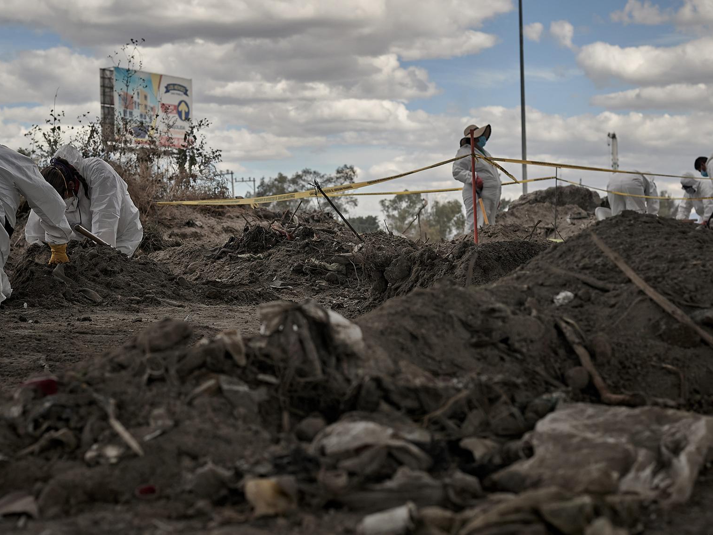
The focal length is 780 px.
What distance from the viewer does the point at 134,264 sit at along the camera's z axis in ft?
31.3

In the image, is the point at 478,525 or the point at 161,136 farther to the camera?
the point at 161,136

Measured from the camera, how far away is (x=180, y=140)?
24672mm

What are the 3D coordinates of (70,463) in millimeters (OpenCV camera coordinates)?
(-1022, 699, 2756)

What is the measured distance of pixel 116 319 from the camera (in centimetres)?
736

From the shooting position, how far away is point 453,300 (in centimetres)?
394

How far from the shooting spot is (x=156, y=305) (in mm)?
8482

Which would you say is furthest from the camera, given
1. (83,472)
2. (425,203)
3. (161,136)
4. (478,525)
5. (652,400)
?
(161,136)

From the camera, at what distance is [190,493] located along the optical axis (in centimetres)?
259

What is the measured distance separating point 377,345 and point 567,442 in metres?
0.93

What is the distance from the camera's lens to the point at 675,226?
5073 millimetres

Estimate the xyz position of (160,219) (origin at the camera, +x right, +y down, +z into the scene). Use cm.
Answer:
(-429, -105, 1695)

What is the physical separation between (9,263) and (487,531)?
11902 mm

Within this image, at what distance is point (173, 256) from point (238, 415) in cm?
1135

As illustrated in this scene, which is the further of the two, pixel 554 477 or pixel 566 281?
pixel 566 281

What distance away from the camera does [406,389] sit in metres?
3.10

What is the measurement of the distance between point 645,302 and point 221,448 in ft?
7.99

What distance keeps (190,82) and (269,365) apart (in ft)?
106

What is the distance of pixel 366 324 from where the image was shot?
365 cm

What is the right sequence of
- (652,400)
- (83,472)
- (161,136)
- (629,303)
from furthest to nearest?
(161,136) → (629,303) → (652,400) → (83,472)

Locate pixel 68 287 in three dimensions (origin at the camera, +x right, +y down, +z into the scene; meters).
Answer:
(-3.12, 0.21, 8.34)

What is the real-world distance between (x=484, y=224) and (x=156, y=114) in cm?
1092
